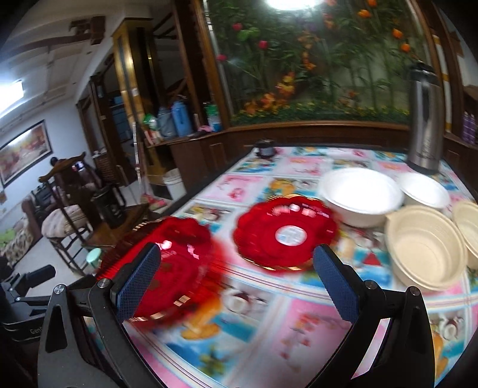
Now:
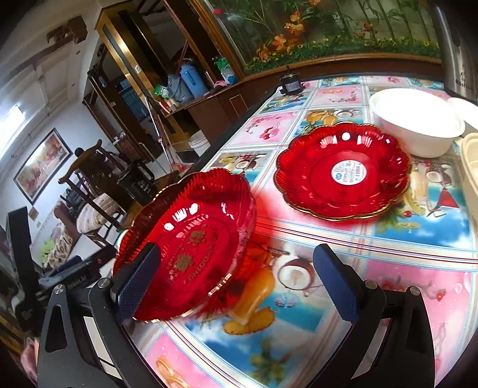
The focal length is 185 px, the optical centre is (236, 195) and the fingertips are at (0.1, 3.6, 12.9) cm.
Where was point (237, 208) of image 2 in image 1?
[200, 250]
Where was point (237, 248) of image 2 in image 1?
[196, 280]
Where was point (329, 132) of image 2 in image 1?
[283, 203]
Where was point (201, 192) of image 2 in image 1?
[173, 233]
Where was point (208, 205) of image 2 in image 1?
[177, 244]
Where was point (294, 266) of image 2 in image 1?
[237, 297]
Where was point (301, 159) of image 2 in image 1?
[256, 221]
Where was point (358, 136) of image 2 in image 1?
[304, 209]
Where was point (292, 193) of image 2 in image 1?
[242, 246]
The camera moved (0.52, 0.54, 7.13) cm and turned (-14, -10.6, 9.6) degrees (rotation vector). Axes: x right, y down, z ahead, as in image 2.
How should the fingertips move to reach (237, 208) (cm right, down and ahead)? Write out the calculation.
In image 1: (200, 250)
Lens distortion: small
With the camera's turn undone = (200, 250) rotated by (14, 10.6, -9.6) degrees = (241, 205)
Parallax in x = 241 − 237 = 4 px, too small to triangulate
Depth by eye ≈ 21.3 cm
Right of the camera = (x − centre x) × depth / focal length = (237 − 236) × 21.3 / 185 = 0.1 cm
Down from the camera = (y − centre y) × depth / focal length = (208 − 195) × 21.3 / 185 = 1.5 cm
From the fingertips = (right, down, depth) − fingertips = (0.1, 1.5, 21.3) − (0.1, 3.6, 12.9) = (0.0, -2.1, 8.4) cm
Is that point where the fingertips would close? no
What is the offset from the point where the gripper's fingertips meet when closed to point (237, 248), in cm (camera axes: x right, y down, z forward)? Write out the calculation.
In image 1: (196, 280)
Lens distortion: too large to triangulate
Depth by eye ≈ 19.0 cm
Right of the camera ≈ 0.1 cm
Down from the camera ≈ 5.7 cm
From the fingertips = (right, down, depth) − fingertips = (0.1, 5.7, 19.0) − (0.1, 3.6, 12.9) = (0.0, 2.1, 6.1) cm
Is that point where the fingertips would close? no
